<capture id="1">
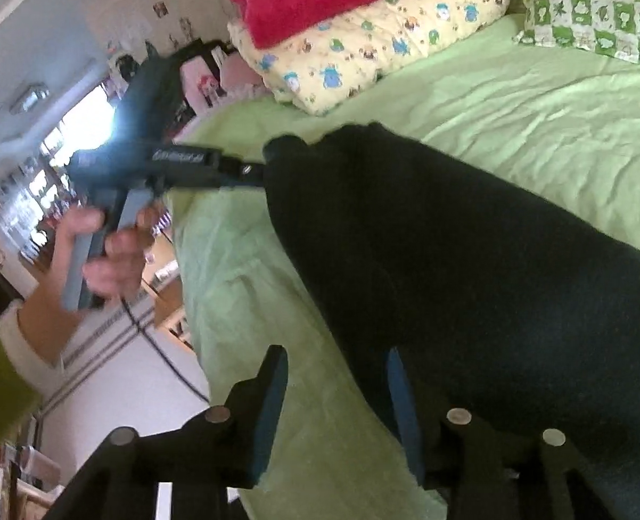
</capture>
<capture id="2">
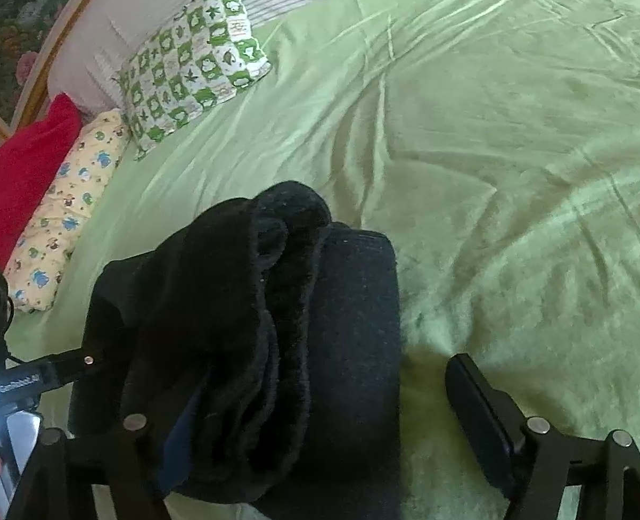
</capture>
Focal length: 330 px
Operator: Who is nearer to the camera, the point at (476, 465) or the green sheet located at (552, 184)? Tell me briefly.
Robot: The point at (476, 465) is the nearer one.
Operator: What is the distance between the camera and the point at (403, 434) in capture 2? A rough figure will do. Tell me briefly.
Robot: Close to 10 cm.
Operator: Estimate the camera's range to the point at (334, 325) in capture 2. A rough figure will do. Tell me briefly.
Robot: Somewhere near 11 cm.
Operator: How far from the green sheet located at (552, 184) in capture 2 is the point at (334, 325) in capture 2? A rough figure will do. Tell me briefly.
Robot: I'd say 12 cm.
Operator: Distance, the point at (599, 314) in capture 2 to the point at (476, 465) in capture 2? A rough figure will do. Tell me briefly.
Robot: I get 7 cm.
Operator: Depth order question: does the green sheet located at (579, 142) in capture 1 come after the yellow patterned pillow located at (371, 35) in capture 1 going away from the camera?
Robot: no
